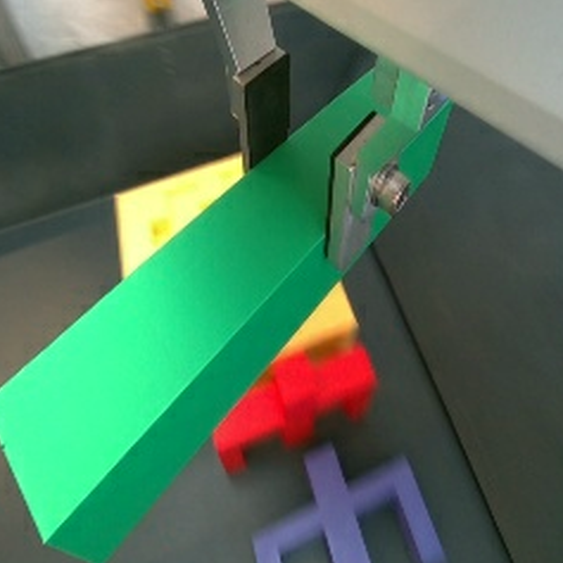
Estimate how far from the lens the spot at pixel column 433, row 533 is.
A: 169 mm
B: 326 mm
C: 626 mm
B
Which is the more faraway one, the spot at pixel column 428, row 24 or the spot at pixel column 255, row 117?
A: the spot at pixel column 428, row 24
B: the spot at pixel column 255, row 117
B
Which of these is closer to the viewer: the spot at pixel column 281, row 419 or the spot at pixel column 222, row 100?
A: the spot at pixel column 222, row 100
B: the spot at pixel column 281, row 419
B
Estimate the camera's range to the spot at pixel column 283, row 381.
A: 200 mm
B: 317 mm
B
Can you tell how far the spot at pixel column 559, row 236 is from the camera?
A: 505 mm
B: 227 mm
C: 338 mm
C
